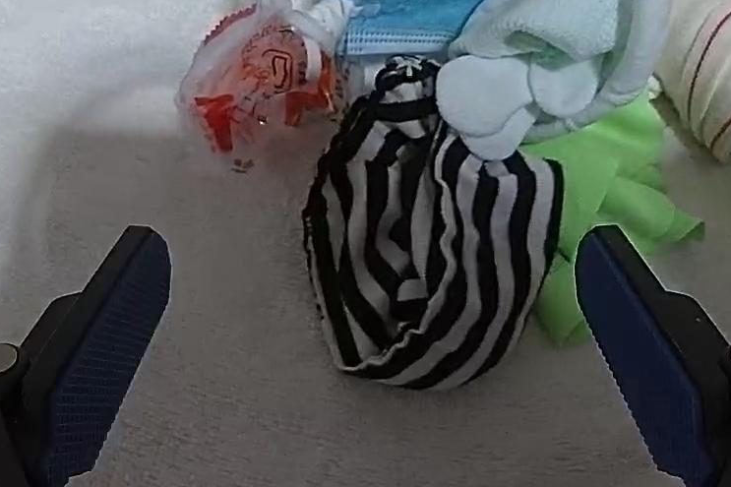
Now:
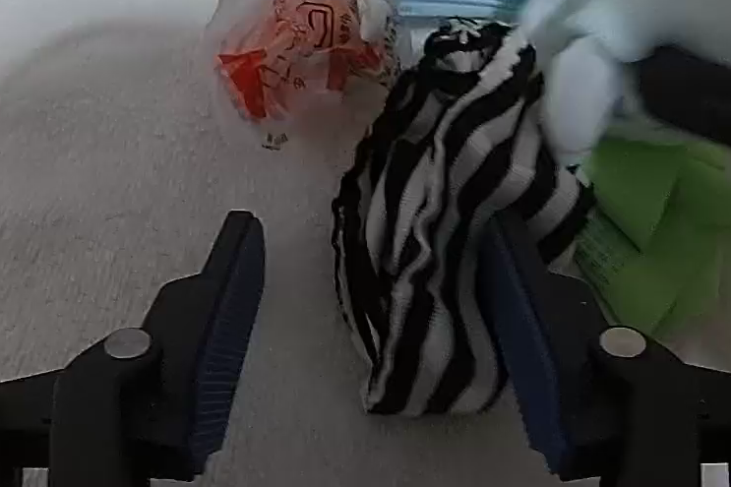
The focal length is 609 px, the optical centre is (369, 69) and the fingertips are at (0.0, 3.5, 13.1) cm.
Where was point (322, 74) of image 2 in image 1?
[281, 112]
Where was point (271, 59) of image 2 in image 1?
[237, 100]
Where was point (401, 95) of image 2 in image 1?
[353, 120]
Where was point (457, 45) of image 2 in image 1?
[404, 78]
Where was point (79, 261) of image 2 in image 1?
[75, 257]
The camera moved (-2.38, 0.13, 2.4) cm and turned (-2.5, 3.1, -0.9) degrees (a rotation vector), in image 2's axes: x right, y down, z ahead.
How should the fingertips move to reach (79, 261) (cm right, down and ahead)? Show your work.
In image 1: (75, 257)
Lens distortion: too large to triangulate
Depth by eye ≈ 11.6 cm
Right of the camera ≈ -6.3 cm
Down from the camera ≈ 4.1 cm
Offset = (right, down, depth) − fingertips = (-6.3, 4.1, 11.6) − (0.0, 3.5, 13.1) = (-6.3, 0.6, -1.5) cm
Between the fingers? no
